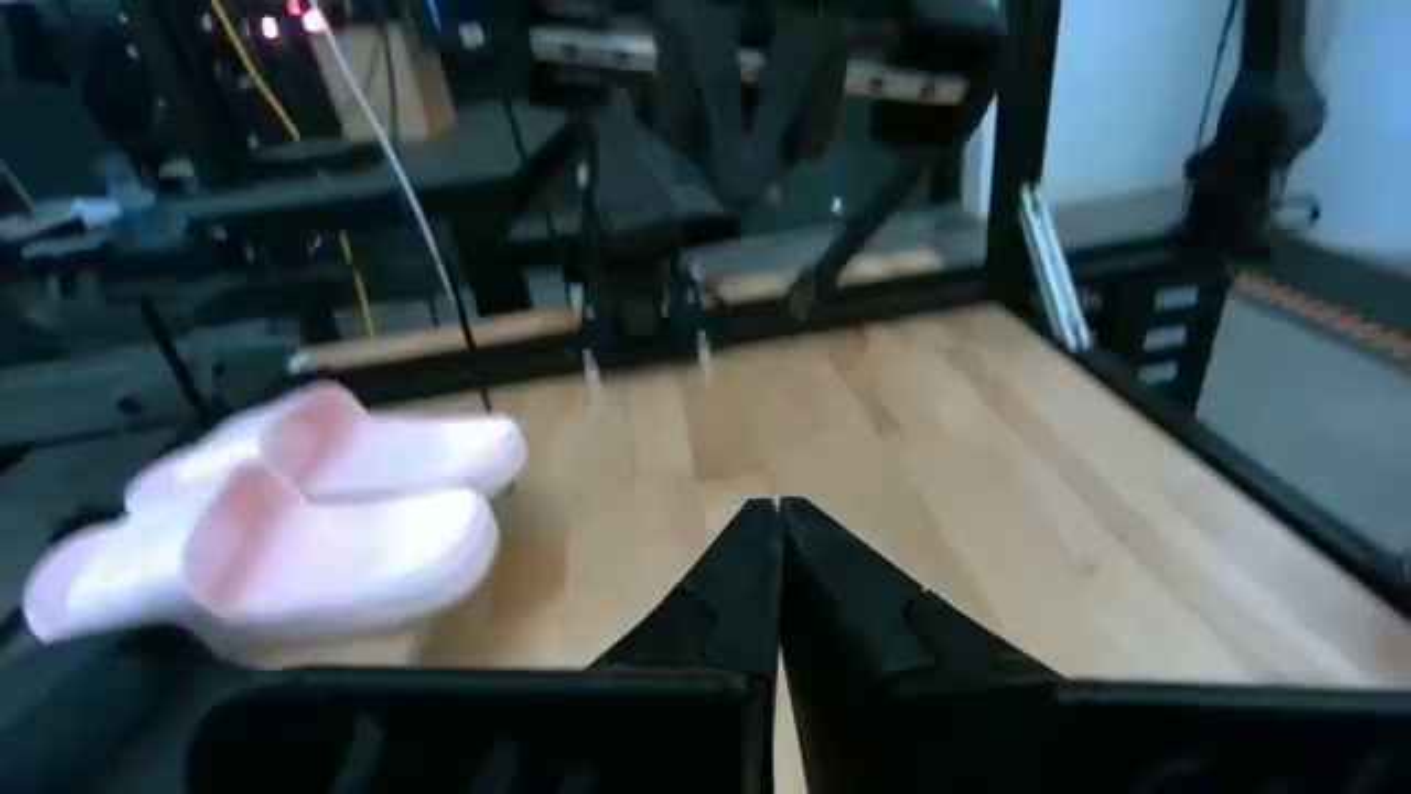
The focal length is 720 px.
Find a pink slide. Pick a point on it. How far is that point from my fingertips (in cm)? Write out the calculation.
Where the fingertips would meet: at (778, 529), depth ≈ 11.0 cm
Pink slide: at (349, 453), depth ≈ 46.3 cm
Ahead = object depth − fingertip depth = 46.3 − 11.0 = 35.3 cm
Right of the fingertips ≈ -24.6 cm
Down from the fingertips ≈ 1.3 cm
Distance = √(ahead² + right² + down²) = √(35.3² + (-24.6)² + 1.3²) = 43.0 cm
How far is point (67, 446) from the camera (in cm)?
246.7
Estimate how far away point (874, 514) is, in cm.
46.3
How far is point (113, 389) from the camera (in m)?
2.795
